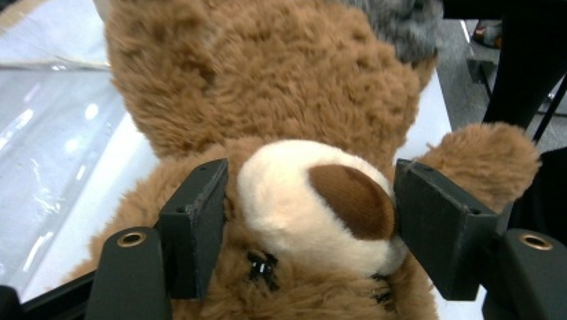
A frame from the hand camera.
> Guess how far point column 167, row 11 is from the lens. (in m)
0.155
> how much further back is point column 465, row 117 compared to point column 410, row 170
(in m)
1.075
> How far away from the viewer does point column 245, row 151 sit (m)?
0.138
